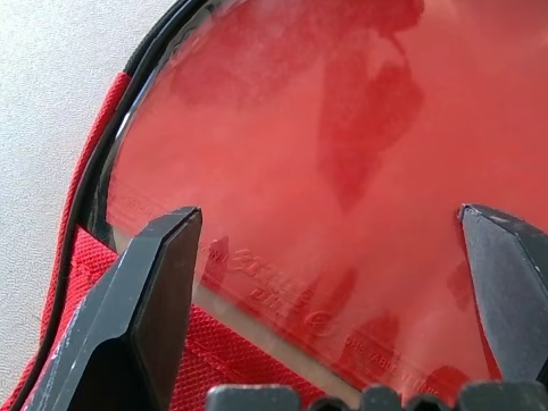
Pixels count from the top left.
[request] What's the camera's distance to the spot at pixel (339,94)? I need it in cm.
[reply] 15.3
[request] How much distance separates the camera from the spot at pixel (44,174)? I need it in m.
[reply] 0.184
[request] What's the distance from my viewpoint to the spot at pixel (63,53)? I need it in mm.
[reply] 202
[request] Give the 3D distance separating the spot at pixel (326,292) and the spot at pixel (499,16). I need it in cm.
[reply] 11.4
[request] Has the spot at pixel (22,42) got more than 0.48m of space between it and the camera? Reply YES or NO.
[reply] NO
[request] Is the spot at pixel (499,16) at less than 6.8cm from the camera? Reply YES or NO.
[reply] NO
